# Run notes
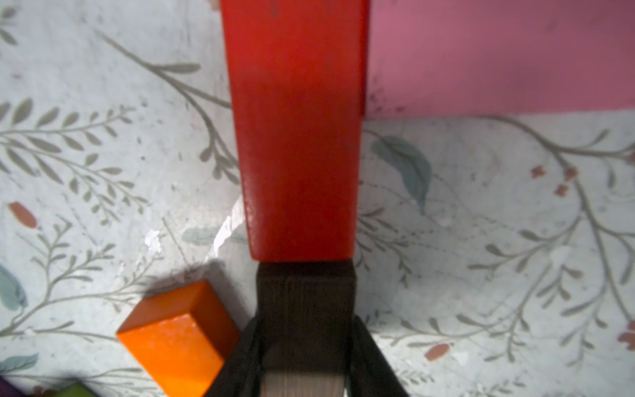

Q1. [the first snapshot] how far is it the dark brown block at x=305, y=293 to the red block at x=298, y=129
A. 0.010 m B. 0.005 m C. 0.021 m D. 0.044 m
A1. D. 0.044 m

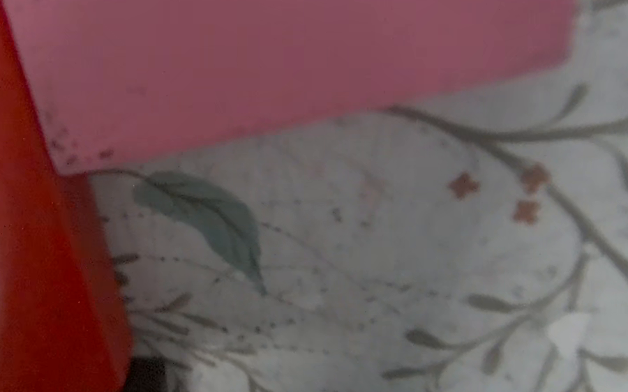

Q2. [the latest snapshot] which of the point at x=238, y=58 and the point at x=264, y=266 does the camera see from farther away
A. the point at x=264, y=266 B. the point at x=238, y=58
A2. A. the point at x=264, y=266

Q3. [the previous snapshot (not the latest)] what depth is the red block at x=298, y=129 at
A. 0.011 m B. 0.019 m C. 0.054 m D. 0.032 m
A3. C. 0.054 m

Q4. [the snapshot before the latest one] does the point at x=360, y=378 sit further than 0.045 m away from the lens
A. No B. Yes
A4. B. Yes

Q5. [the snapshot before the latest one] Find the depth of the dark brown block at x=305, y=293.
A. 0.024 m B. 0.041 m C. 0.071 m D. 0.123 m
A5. C. 0.071 m

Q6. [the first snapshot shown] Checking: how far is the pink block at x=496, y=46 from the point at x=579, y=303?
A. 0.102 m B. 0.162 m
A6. A. 0.102 m

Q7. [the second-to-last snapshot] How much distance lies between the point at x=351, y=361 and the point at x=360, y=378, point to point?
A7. 0.009 m.

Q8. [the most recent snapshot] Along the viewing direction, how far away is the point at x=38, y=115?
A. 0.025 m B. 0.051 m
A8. B. 0.051 m

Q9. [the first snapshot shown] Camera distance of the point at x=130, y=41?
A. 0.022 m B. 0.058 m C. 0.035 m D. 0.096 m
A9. B. 0.058 m

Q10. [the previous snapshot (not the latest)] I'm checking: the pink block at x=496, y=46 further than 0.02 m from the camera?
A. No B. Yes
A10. B. Yes

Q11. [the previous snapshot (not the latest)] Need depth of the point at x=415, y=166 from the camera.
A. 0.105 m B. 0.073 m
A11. B. 0.073 m

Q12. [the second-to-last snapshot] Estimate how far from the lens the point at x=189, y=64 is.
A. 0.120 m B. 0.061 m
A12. B. 0.061 m

